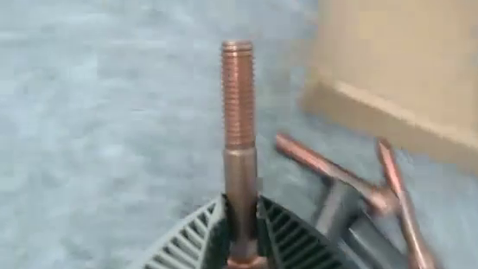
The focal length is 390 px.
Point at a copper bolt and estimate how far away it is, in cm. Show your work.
Location: (381, 198)
Edges: (278, 134), (395, 208)
Size in the image = √((395 - 278)² + (208 - 134)²) = 138 px
Actual size ≈ 6.9 cm
Distance from the camera = focal length × actual size / size in the image = 390 × 6.9 / 138 = 19.5 cm
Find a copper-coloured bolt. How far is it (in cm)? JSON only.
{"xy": [419, 254], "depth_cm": 19.4}
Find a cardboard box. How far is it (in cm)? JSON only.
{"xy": [406, 46], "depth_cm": 22.0}
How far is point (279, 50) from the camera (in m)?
0.21
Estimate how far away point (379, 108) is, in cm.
17.8
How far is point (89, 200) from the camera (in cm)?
16.7
